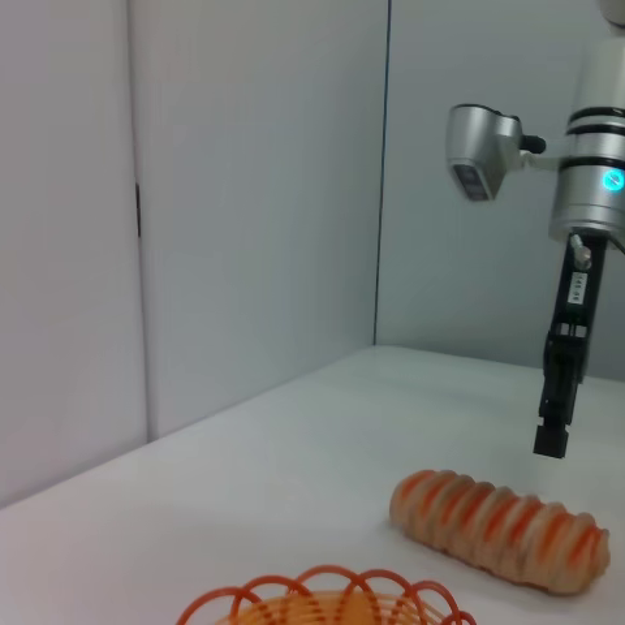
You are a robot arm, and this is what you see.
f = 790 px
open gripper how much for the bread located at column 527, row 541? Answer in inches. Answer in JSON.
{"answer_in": 2.0}

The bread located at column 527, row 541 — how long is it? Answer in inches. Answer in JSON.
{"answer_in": 5.2}

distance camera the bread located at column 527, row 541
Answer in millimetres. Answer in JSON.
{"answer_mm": 445}

